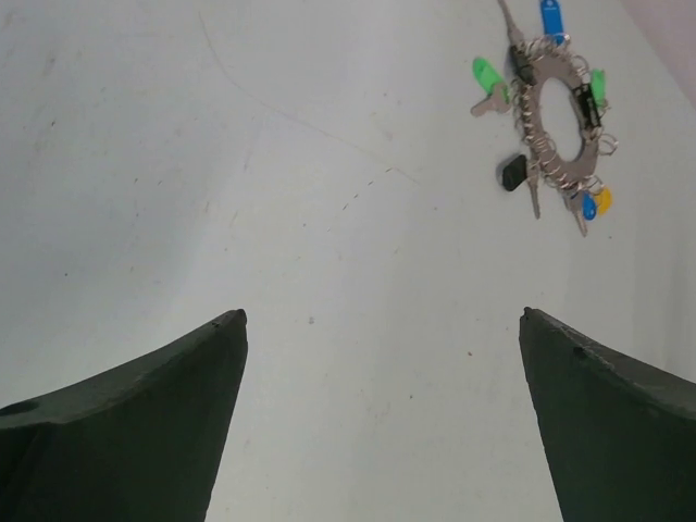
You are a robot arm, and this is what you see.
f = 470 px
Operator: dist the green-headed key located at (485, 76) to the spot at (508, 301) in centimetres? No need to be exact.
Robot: roughly 19 centimeters
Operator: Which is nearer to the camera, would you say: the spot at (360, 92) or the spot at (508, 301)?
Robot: the spot at (360, 92)
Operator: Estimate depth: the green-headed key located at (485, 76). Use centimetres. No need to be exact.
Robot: roughly 38 centimeters
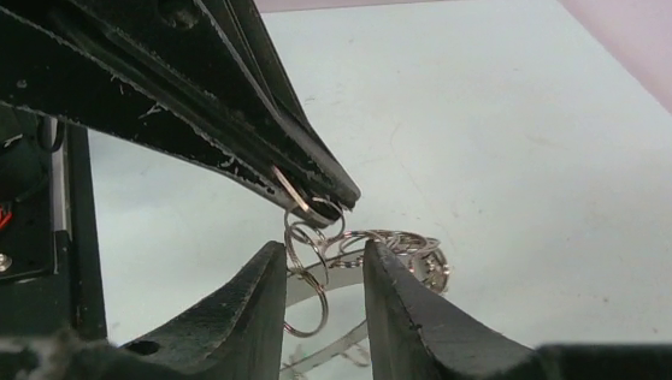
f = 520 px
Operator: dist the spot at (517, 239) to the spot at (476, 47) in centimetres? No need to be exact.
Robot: roughly 32 centimeters
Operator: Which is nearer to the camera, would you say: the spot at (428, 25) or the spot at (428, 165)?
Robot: the spot at (428, 165)
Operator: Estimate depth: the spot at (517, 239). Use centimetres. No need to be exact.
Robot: roughly 51 centimeters
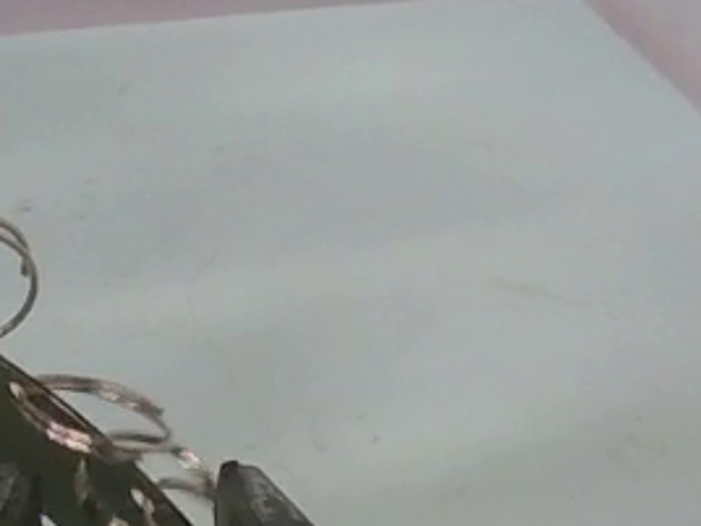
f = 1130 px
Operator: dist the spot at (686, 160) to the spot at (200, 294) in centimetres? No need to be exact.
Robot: roughly 35 centimeters
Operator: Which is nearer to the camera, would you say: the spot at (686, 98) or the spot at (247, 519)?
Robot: the spot at (247, 519)
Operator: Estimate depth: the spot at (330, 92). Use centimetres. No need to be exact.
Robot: roughly 74 centimeters
